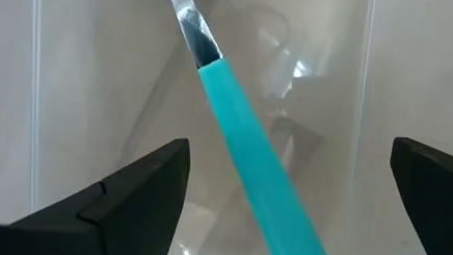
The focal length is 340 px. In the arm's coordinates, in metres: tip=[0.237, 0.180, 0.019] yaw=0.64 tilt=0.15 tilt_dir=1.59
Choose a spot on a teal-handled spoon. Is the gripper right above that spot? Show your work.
Teal-handled spoon: pixel (237, 100)
Going straight down, the gripper lands at: (279, 121)
Error right in the image ≈ -0.018 m
Error up in the image ≈ 0.017 m
Image right, in the arm's axes = (cos(yaw), sin(yaw)) = (cos(0.64), sin(0.64)) = (0.802, 0.597)
Image up, in the arm's axes = (-sin(yaw), cos(yaw)) = (-0.597, 0.802)
Move = error right · image right + error up · image up = -0.018 · (0.802, 0.597) + 0.017 · (-0.597, 0.802) = (-0.025, 0.003) m
New position = tip + move = (0.237, 0.180) + (-0.025, 0.003) = (0.212, 0.183) m
Length of the move = √((-0.025)² + 0.003²) = 0.025 m
Lined up (within 0.02 m)? 0.025 ≥ 0.02, so no
